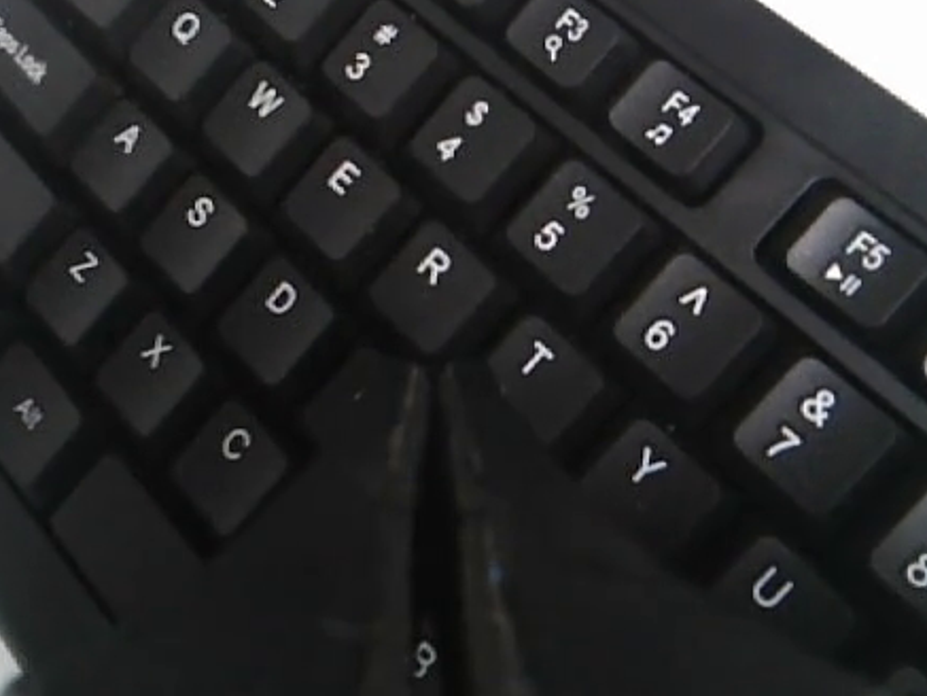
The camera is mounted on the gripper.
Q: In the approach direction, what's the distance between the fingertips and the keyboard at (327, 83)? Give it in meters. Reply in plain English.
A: About 0.051 meters.
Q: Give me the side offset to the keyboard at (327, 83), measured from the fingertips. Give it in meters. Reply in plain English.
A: Should be 0.015 meters left.
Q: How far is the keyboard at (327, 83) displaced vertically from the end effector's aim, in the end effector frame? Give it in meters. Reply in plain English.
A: You need 0.035 meters up.
